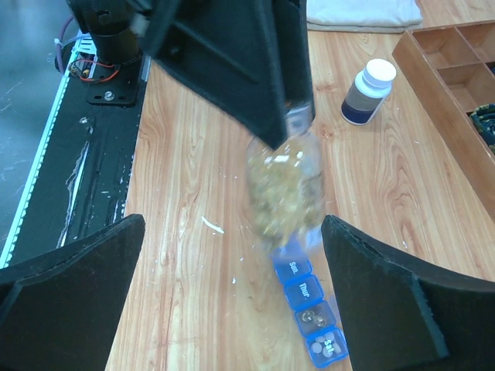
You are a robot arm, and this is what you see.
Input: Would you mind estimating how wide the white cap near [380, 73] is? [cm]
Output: 3.9 cm
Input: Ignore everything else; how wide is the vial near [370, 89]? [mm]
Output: 49 mm
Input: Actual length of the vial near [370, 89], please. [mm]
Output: 95 mm
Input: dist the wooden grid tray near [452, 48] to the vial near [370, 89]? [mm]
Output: 237 mm
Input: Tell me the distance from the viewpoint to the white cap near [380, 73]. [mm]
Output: 382 mm
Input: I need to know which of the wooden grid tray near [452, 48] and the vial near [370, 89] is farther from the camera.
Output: The wooden grid tray
